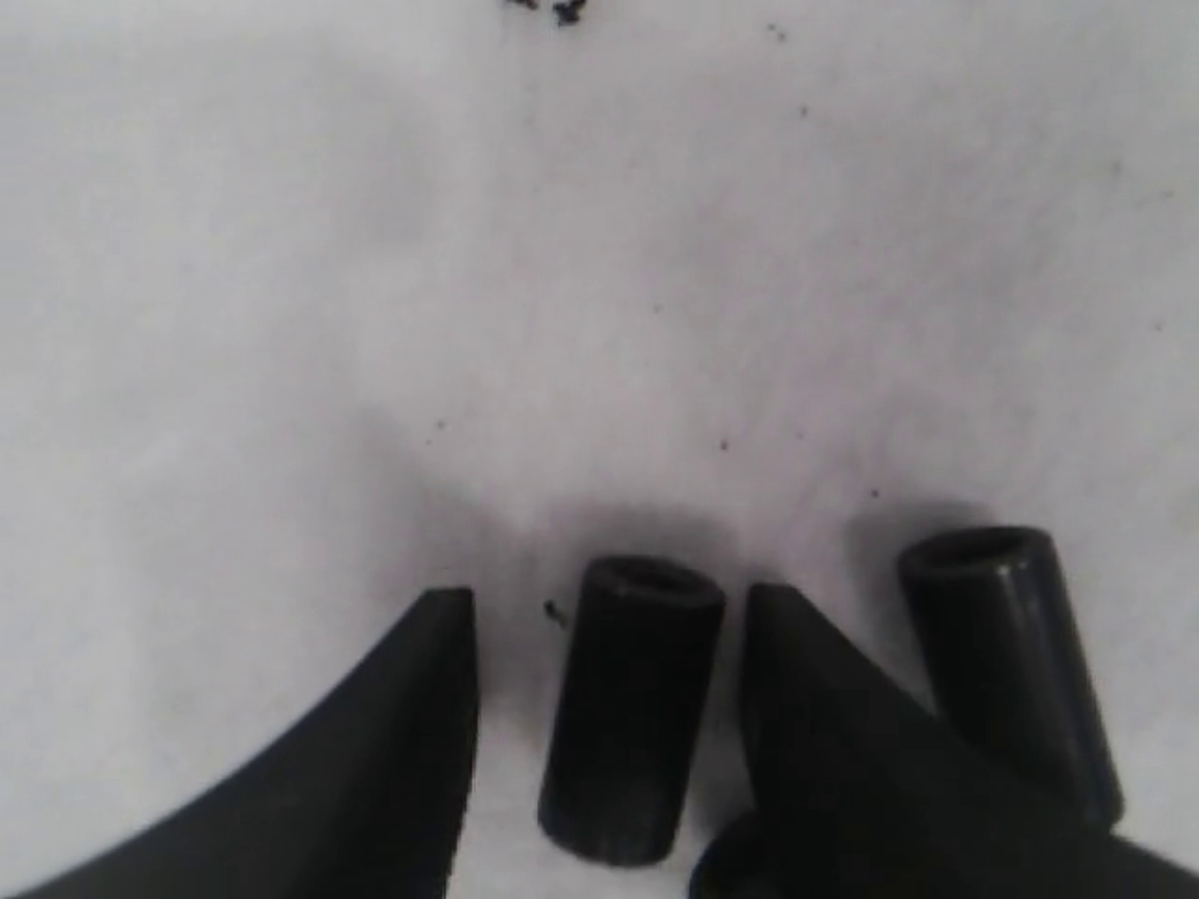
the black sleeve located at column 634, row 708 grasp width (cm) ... 1.7
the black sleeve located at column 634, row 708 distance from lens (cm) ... 10.3
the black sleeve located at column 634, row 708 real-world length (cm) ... 3.5
